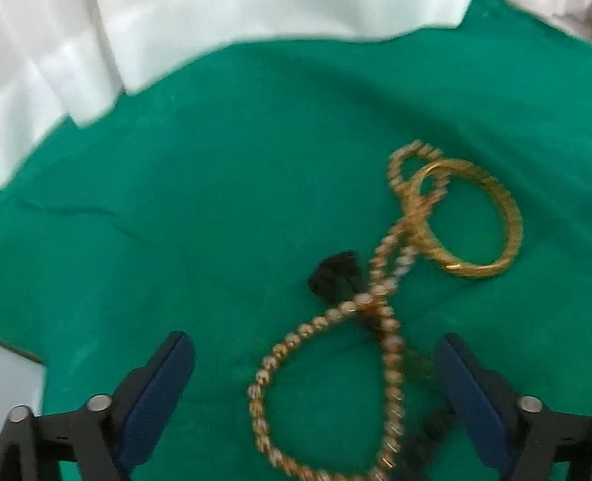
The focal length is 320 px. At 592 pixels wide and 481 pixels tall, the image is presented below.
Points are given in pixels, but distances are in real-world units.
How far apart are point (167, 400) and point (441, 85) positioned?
28.7cm

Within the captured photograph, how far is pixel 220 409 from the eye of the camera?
12.4 centimetres

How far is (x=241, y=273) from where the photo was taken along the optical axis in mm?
160

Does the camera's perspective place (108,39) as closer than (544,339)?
No

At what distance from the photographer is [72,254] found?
0.603ft

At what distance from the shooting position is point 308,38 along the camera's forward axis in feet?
0.967

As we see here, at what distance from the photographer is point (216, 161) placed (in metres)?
0.205

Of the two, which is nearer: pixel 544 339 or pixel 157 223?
pixel 544 339

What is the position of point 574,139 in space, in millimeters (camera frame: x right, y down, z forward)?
(236, -91, 187)

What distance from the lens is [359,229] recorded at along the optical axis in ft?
0.537

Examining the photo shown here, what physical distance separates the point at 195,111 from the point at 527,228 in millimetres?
255

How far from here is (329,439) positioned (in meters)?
0.112

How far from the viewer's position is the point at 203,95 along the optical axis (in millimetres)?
251

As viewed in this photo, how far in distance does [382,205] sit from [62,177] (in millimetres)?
272

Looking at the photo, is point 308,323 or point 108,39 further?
point 108,39

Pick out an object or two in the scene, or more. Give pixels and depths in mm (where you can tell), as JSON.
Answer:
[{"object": "gold bangle", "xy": [471, 220]}, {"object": "gold bead chain", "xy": [314, 403]}, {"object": "green cloth", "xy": [210, 194], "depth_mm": 191}]

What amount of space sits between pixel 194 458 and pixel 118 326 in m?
0.082

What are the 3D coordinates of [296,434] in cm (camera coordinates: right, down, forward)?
(-0.1, 8.0, 11.5)
